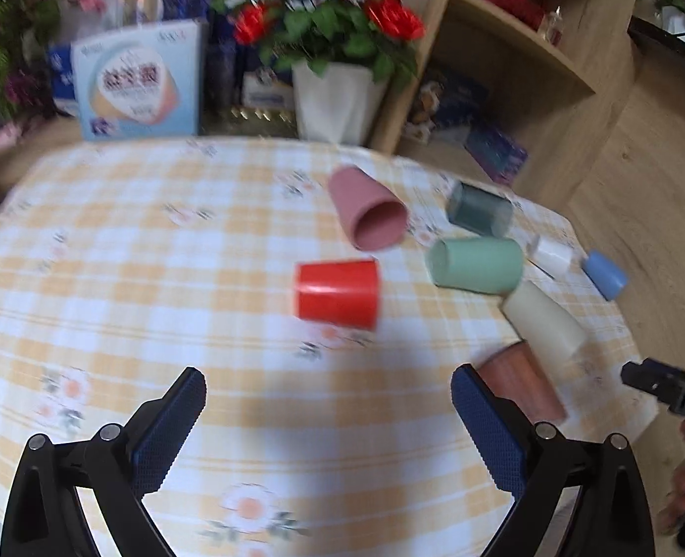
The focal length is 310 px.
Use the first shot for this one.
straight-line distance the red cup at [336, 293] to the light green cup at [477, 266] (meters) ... 0.174
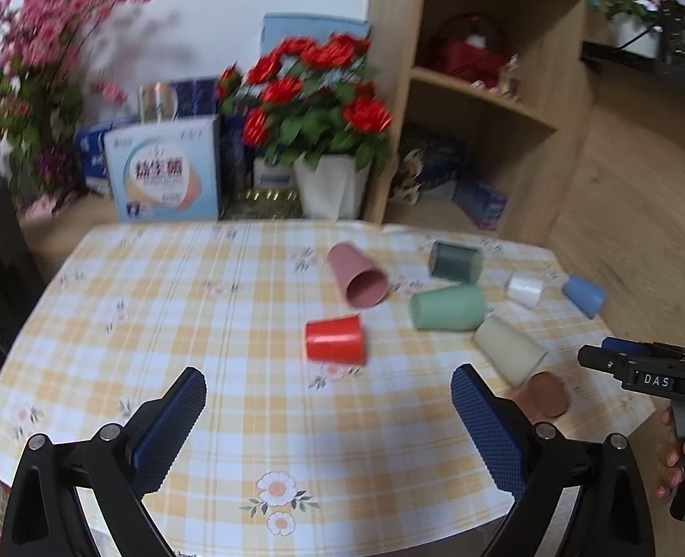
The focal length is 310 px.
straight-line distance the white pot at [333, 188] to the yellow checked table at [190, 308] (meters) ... 0.353
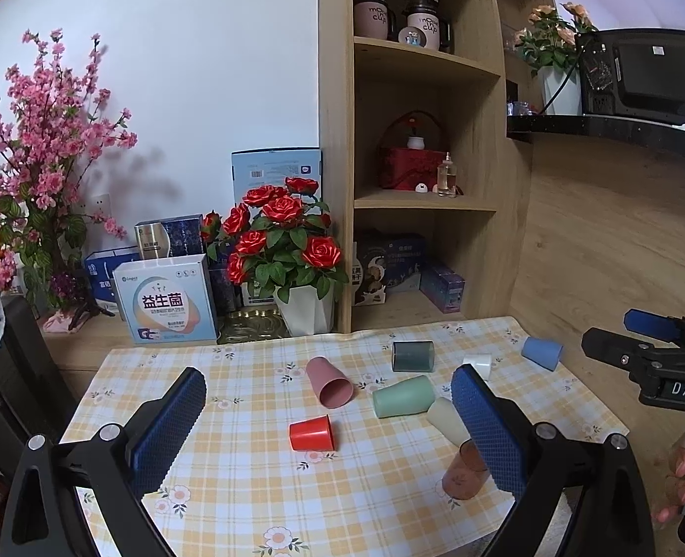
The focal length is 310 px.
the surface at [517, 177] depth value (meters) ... 0.717
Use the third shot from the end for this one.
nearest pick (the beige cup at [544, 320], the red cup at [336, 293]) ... red cup
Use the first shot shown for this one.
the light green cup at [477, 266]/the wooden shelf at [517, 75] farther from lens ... wooden shelf
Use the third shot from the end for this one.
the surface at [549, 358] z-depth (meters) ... 0.276
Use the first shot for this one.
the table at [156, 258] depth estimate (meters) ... 0.272
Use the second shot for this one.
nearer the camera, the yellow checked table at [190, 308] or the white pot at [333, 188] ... yellow checked table
